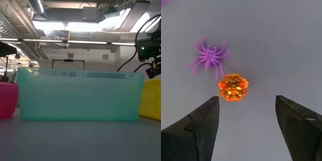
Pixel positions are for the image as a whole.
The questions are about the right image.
Input: If the end effector should aim straight at the purple spider near x=209, y=56, what in-plane move is needed in metres? Tell me briefly.
Output: 0.028 m to the left and 0.033 m up, roughly.
Input: Operator question: how far should I jog the arm left/right and up/down to center on the orange trinket near x=233, y=87 in metres? Answer in a sentence.
Output: Move 0.010 m to the left and 0.009 m up to align with the orange trinket near x=233, y=87.
Input: how much further does the gripper need to advance to be level with the purple spider near x=209, y=56
I need it in metres. Tell me briefly.
Output: Around 0.016 m to go.
Input: depth from camera for the orange trinket near x=233, y=87
I need it in metres. Tell me briefly.
Output: 0.117 m, roughly.
